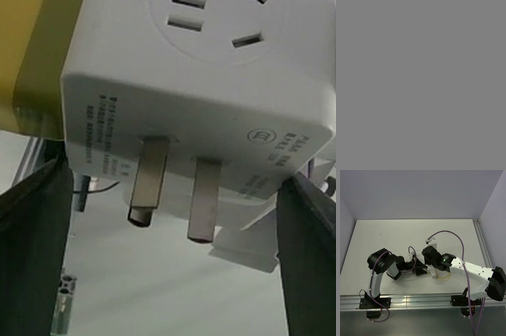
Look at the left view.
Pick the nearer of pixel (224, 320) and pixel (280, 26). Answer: pixel (280, 26)
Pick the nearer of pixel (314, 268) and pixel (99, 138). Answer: pixel (314, 268)
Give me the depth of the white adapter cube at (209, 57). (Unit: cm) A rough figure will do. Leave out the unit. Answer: 10
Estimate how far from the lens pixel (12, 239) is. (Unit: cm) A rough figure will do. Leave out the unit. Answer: 10
